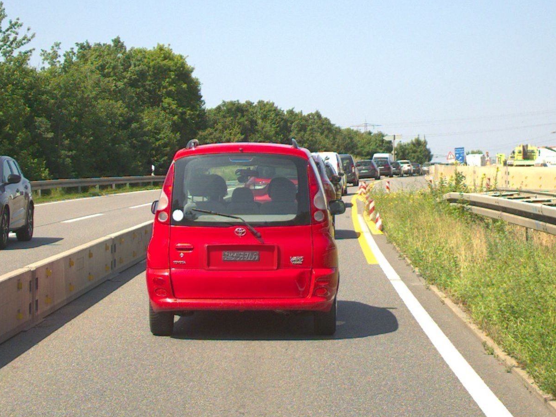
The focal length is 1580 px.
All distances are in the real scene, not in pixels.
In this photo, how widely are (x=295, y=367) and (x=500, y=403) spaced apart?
2052 millimetres

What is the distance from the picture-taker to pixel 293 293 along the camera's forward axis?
42.2 ft

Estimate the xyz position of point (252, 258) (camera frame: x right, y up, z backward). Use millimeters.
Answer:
(-211, -402, -12872)

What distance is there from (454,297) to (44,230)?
15278mm

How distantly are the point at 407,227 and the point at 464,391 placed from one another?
18.5 meters

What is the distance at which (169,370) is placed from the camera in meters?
11.4

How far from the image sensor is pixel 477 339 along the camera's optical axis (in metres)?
13.5

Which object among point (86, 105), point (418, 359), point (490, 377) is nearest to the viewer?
point (490, 377)

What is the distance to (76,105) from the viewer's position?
7798 cm

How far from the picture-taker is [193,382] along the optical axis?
1097 cm

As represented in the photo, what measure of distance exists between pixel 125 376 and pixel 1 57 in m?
53.6

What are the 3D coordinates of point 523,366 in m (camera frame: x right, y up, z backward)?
(1.75, -1.12, -11.29)

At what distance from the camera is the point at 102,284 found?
18107 millimetres

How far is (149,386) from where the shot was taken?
10.6m

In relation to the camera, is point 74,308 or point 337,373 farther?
point 74,308

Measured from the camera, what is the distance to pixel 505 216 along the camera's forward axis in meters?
21.8

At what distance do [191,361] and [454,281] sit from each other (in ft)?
19.8

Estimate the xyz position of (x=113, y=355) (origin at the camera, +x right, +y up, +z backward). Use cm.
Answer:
(-129, -114, -1236)

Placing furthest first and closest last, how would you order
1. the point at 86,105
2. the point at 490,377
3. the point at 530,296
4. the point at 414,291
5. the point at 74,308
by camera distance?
the point at 86,105
the point at 414,291
the point at 74,308
the point at 530,296
the point at 490,377

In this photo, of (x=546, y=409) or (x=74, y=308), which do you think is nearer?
(x=546, y=409)

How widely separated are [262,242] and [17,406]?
3.73 metres

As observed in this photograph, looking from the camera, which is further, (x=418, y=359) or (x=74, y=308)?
(x=74, y=308)

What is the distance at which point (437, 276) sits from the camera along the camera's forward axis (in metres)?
18.7
